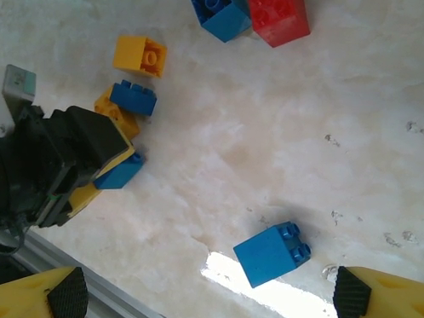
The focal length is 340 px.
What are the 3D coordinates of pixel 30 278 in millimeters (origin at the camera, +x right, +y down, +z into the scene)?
(-45, 29, 82)

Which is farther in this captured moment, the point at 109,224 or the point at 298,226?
the point at 109,224

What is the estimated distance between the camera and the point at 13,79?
247 millimetres

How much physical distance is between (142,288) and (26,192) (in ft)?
0.529

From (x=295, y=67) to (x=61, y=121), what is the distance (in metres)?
0.184

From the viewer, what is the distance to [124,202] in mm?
353

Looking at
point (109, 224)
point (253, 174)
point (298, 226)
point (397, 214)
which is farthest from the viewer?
point (109, 224)

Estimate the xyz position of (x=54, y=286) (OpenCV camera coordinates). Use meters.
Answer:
(-0.036, 0.029, 0.077)

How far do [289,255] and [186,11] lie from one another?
0.244 meters

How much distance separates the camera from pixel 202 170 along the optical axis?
0.303 meters

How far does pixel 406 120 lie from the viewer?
0.221 meters

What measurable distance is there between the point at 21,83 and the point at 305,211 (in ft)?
0.771

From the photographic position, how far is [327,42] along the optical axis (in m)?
0.251

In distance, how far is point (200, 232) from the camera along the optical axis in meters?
0.300

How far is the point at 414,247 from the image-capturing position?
21.4 cm

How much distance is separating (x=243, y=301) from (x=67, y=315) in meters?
0.216

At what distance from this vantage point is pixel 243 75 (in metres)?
0.287

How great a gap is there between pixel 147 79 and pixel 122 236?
6.56 inches

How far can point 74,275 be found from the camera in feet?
0.281

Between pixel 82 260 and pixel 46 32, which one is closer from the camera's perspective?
pixel 82 260

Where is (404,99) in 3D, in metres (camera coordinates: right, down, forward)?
(0.129, -0.040, 0.222)

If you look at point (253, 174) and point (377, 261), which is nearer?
point (377, 261)

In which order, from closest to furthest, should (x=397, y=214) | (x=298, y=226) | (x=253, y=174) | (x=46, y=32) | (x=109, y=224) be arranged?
(x=397, y=214) < (x=298, y=226) < (x=253, y=174) < (x=109, y=224) < (x=46, y=32)
